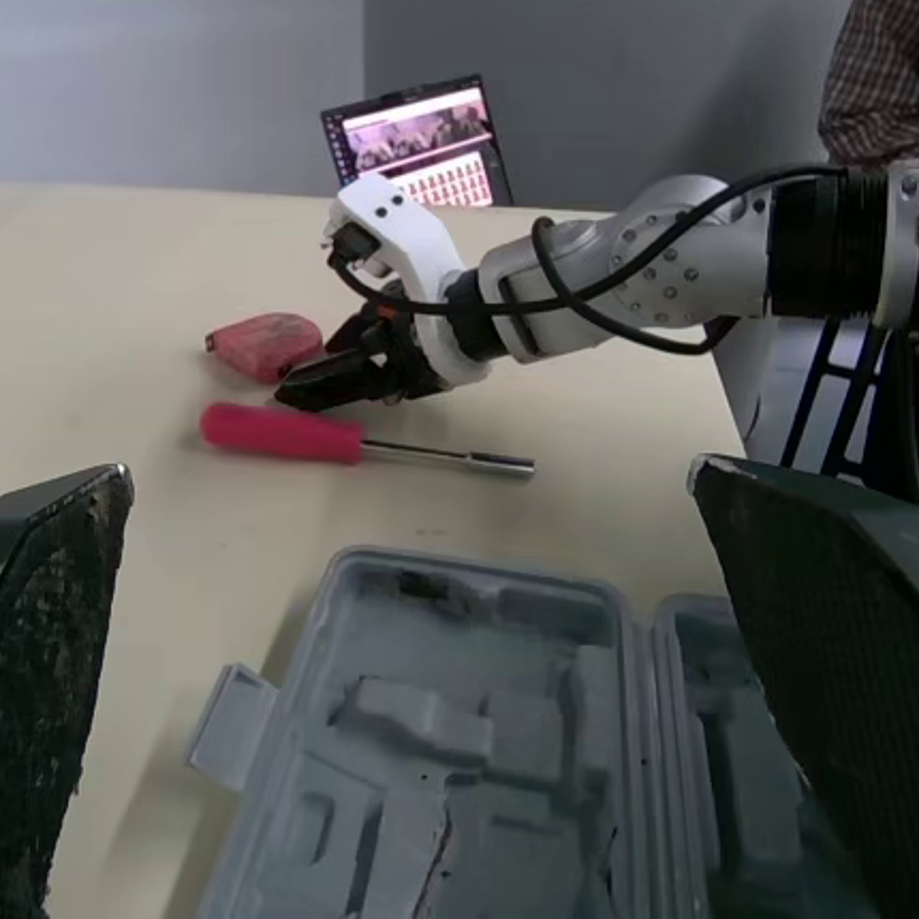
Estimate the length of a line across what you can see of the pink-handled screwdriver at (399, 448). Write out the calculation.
Physical span ≈ 17.1 cm
Endpoints: (201, 422), (536, 466)
Span in the image = √((536 - 201)² + (466 - 422)²) = 338 px
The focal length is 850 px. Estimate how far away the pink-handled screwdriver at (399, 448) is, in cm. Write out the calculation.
Depth = focal length · physical span / span in the image = 850 · 17.1 / 338 = 43.0 cm
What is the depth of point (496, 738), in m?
0.276
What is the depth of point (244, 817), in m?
0.253
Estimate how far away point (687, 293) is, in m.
0.340
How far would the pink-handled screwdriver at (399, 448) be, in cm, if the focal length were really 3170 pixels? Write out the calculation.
Depth = focal length · physical span / span in the image = 3170 · 17.1 / 338 = 160.4 cm
